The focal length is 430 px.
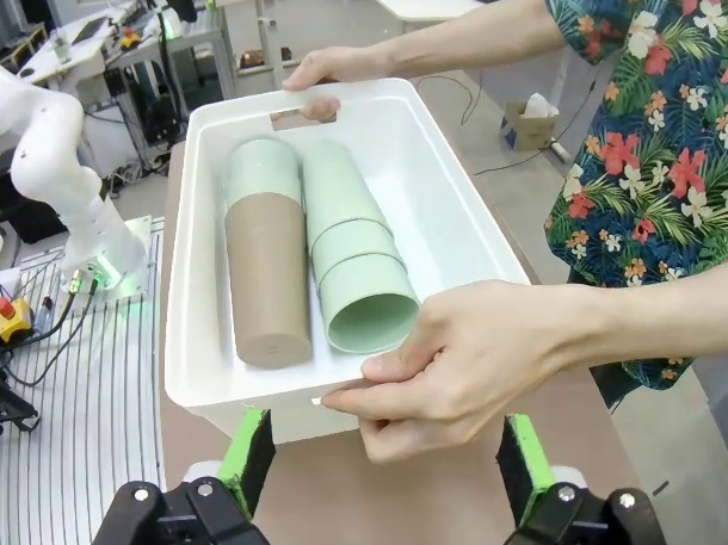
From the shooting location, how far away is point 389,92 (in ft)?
1.519

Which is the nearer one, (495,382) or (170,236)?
(495,382)

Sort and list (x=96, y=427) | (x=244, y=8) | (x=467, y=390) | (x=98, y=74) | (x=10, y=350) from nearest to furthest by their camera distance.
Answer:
(x=467, y=390) → (x=96, y=427) → (x=10, y=350) → (x=98, y=74) → (x=244, y=8)

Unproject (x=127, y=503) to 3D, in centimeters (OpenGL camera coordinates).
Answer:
(-5.2, -5.0, -7.4)

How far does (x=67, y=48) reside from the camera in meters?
1.613

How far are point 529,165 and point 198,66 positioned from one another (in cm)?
202.9

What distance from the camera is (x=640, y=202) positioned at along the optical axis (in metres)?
0.505

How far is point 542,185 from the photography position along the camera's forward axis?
7.121 feet

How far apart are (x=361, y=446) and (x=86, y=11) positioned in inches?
131.55

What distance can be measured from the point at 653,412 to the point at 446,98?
2276 mm

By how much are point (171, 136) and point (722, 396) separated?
3167mm

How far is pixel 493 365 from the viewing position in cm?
21.1

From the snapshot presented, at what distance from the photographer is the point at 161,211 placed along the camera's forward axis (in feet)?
6.681

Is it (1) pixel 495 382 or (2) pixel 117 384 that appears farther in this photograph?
(2) pixel 117 384

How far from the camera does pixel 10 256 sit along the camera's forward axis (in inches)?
71.82

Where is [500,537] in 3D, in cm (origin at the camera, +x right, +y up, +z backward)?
(16.4, -31.3, -42.5)

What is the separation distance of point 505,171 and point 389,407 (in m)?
2.245

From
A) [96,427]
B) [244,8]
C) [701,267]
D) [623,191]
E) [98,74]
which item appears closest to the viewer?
[701,267]

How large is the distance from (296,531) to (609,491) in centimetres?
40.2

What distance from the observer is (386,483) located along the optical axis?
0.473m

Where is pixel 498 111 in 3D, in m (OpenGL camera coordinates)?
(0.890, 1.077, -2.629)

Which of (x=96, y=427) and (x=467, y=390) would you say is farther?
(x=96, y=427)

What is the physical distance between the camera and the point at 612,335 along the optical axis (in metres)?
0.218
